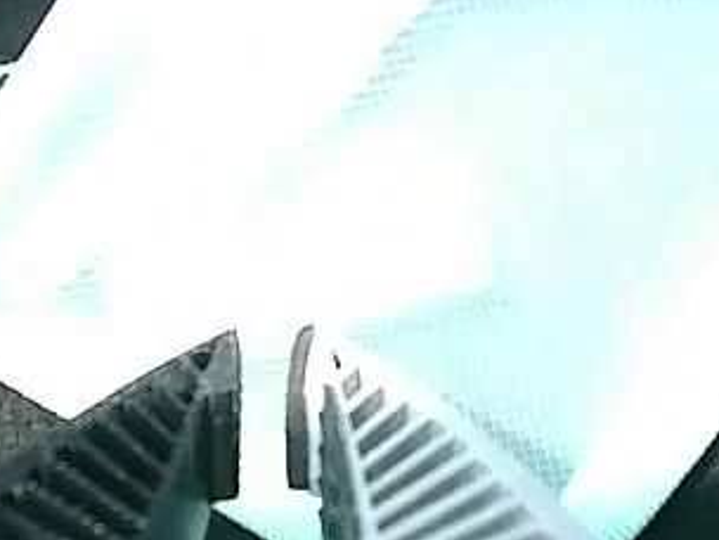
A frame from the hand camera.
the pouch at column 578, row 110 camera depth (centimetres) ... 15.4
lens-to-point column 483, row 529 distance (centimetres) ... 9.4
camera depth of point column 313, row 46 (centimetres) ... 15.5
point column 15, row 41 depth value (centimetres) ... 17.2
